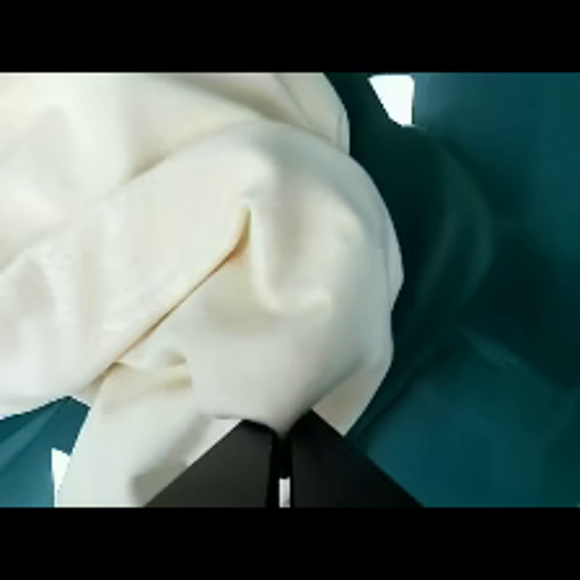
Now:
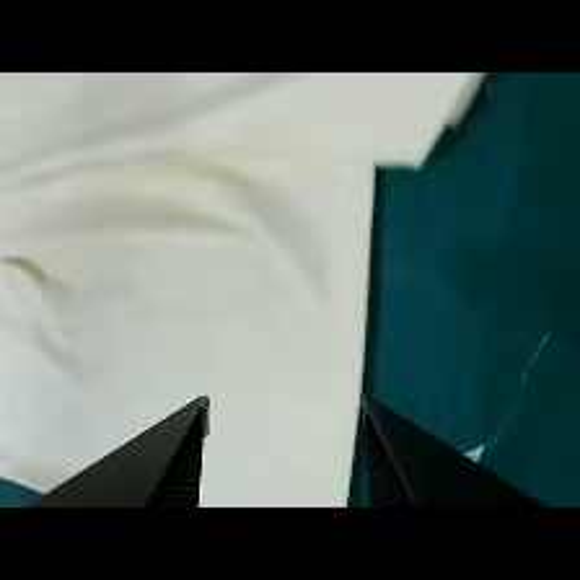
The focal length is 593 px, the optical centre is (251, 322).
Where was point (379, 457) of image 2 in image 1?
on the gripper
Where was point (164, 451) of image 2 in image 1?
on the gripper
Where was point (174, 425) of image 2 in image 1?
on the gripper
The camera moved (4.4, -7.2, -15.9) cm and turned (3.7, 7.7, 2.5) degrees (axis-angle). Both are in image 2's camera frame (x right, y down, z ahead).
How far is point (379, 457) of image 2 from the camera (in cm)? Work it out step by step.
In image 1: it moves with the camera, so can't triangulate
Depth by eye ≈ 16.1 cm
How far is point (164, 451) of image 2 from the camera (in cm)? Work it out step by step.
In image 1: it moves with the camera, so can't triangulate
Depth by eye ≈ 12.8 cm
